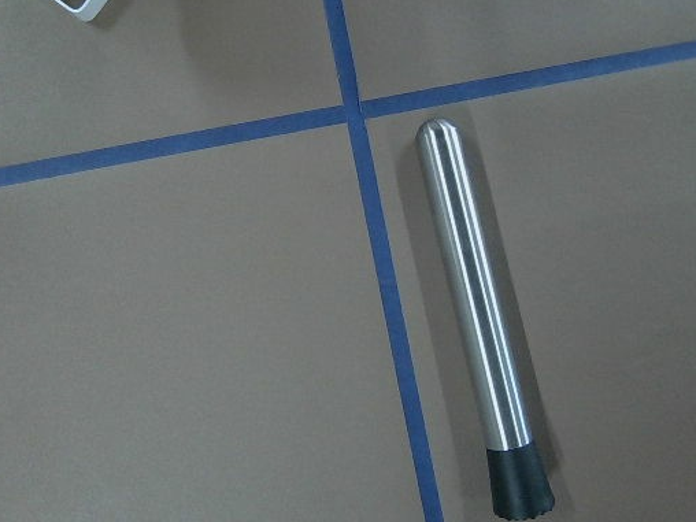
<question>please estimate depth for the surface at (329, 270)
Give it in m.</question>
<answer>0.344 m.</answer>
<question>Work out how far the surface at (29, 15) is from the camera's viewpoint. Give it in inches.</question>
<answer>13.4 in.</answer>
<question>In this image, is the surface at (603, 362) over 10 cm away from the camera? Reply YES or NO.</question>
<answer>YES.</answer>
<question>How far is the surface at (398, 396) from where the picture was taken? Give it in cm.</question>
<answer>34.6 cm.</answer>
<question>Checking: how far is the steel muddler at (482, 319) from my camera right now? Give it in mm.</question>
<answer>328 mm.</answer>
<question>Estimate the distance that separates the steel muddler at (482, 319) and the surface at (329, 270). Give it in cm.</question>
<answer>8.5 cm.</answer>
